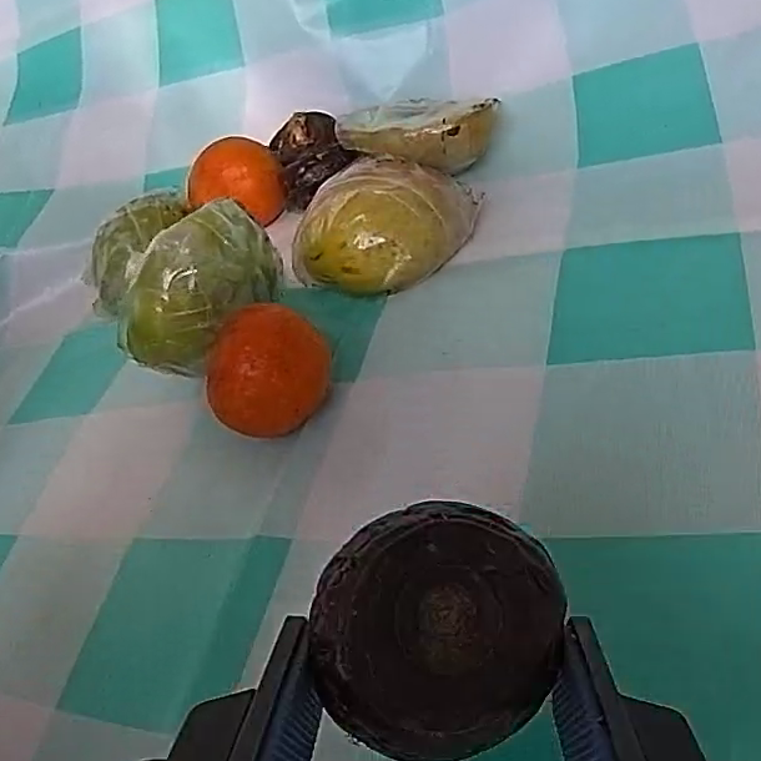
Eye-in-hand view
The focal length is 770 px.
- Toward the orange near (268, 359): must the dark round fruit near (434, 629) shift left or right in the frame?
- left
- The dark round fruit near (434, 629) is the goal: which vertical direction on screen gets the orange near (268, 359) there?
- down
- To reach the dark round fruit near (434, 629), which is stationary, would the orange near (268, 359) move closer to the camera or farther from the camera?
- closer
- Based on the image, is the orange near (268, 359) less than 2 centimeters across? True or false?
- false
